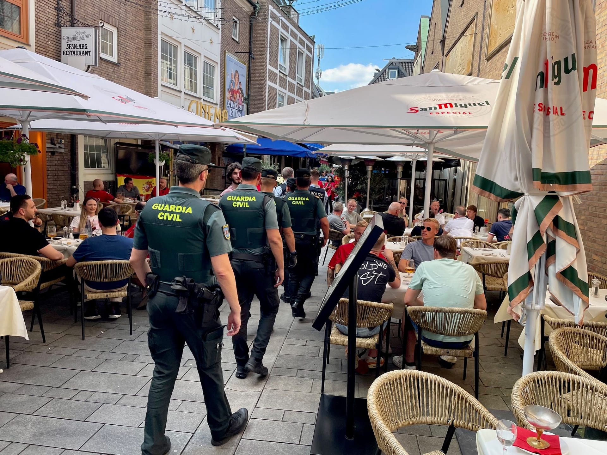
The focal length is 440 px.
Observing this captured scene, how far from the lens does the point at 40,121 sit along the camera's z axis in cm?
930

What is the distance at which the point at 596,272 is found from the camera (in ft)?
20.0

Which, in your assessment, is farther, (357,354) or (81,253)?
(81,253)

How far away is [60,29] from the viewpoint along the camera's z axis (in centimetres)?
1142

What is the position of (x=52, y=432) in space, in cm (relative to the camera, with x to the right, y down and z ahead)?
(-177, 145, 312)

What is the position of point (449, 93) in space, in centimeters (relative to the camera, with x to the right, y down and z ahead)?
(152, -141, 462)

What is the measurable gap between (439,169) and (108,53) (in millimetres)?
12337

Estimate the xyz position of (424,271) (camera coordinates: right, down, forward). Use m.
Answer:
(1.08, 0.40, 3.96)

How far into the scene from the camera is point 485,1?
41.8 feet

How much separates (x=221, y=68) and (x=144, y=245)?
20297 millimetres

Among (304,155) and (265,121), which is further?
(304,155)

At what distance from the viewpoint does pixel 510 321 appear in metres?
5.46

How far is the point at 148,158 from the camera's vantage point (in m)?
14.2

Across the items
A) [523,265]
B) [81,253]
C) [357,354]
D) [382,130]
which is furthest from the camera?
[382,130]

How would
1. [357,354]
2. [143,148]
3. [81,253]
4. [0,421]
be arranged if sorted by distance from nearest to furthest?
[0,421] < [357,354] < [81,253] < [143,148]

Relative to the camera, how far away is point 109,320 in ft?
17.9

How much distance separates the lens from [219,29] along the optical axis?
20.5 meters

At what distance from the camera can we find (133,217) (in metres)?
9.97

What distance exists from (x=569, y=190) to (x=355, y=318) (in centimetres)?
142

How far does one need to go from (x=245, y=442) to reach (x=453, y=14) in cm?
1914

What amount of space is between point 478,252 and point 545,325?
2371 mm

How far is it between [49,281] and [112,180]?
974 cm

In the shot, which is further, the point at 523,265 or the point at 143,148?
the point at 143,148
